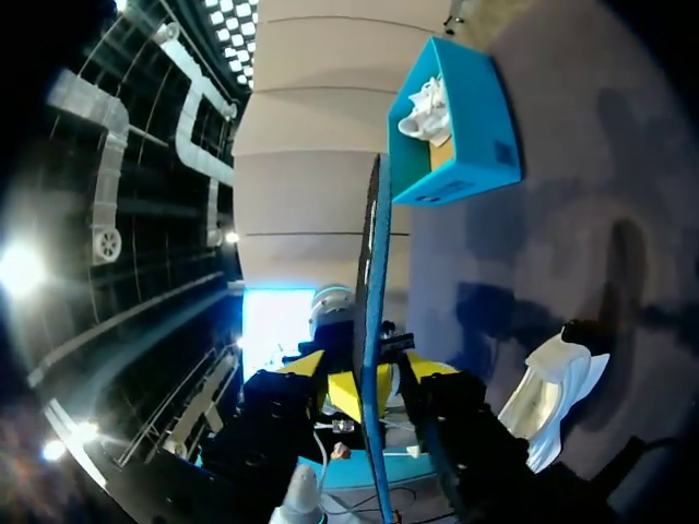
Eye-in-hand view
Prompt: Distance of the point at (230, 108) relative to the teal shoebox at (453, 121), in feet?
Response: 22.3 feet

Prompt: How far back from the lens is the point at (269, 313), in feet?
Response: 5.8 feet

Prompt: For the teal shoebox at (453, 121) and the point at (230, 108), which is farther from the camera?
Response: The point at (230, 108)

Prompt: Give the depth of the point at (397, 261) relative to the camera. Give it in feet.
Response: 6.6 feet

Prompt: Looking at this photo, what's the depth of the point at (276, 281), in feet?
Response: 6.3 feet

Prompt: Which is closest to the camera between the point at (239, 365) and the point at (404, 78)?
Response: The point at (404, 78)

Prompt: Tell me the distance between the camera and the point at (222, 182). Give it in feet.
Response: 16.6 feet

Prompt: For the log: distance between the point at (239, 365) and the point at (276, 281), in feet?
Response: 18.8 feet

